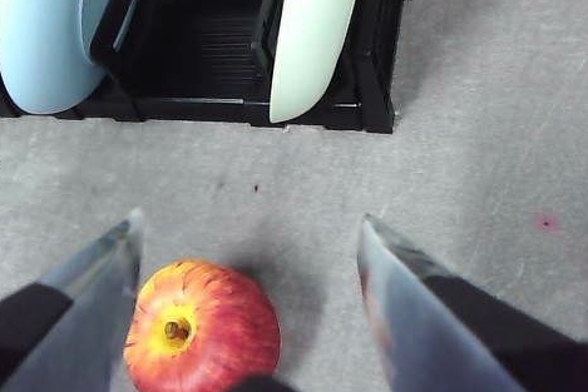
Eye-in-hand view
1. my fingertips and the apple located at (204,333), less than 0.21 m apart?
Yep.
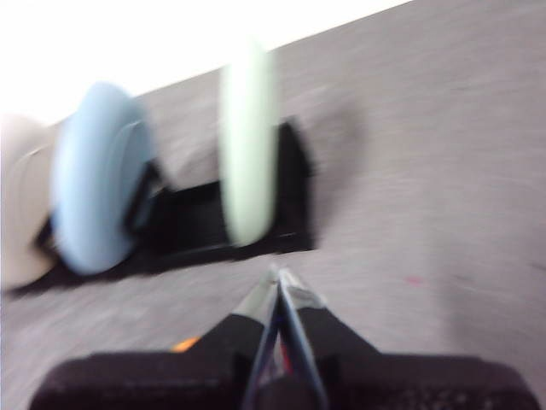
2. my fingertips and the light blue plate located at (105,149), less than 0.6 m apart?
Yep.
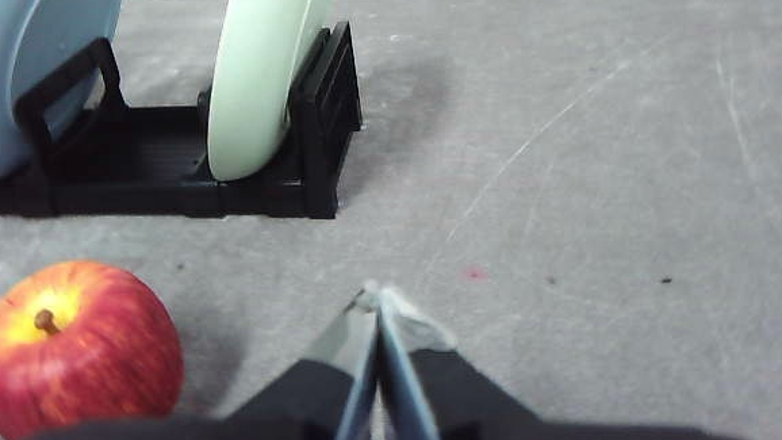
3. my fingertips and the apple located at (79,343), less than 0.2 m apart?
Yep.
